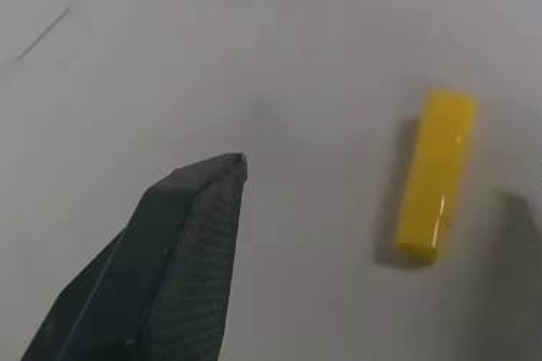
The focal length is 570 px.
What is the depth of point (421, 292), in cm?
10.6
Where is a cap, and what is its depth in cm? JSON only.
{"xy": [436, 174], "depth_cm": 11.1}
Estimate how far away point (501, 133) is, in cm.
12.2
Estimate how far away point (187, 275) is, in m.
0.069
